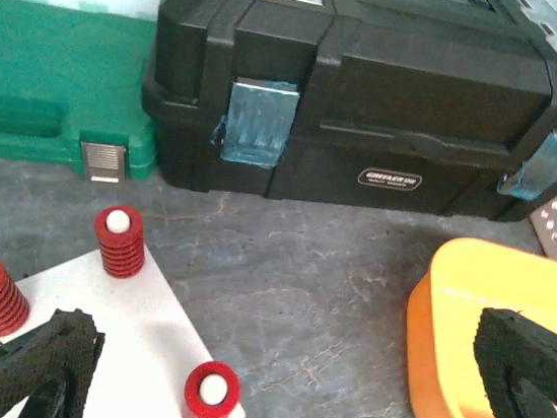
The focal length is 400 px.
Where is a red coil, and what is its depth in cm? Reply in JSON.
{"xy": [122, 249], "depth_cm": 26.6}
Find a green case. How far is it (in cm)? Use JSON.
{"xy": [50, 76], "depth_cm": 34.1}
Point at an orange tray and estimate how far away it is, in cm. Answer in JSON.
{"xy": [474, 276], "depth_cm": 36.3}
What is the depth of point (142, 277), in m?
0.298
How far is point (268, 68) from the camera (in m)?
0.273
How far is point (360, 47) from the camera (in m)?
0.272
